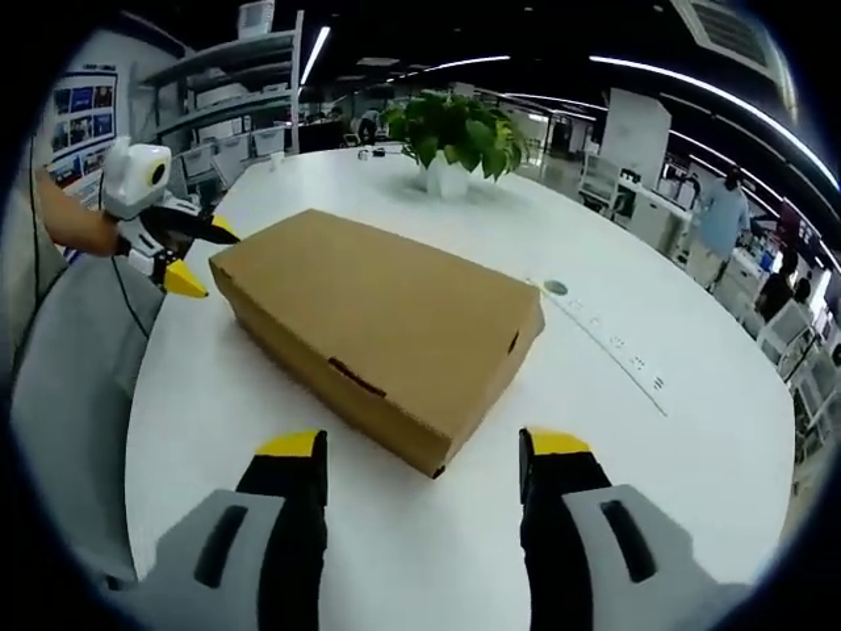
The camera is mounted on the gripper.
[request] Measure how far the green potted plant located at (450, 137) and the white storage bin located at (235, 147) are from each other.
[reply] About 216.9 cm
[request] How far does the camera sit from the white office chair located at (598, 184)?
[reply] About 242.5 cm
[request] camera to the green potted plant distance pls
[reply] About 55.2 cm
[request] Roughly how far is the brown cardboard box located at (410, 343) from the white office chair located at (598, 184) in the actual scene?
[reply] About 334.4 cm
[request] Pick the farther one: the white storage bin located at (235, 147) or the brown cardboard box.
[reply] The white storage bin
